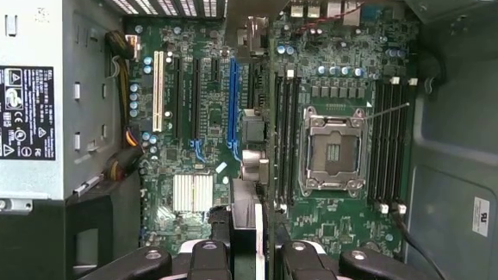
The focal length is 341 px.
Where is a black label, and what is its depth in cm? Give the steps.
Location: (16, 112)
Edges: (17, 66), (17, 159)
Size in pixels = 159 − 66 = 93 px
Real size ≈ 6.4 cm
Depth = focal length × real size ÷ size in pixels = 341 × 6.4 ÷ 93 = 23.5 cm
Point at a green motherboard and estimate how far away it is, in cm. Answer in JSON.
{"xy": [211, 135], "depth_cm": 37.9}
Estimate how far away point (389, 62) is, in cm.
37.9
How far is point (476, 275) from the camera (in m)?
0.286
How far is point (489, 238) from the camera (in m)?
0.275
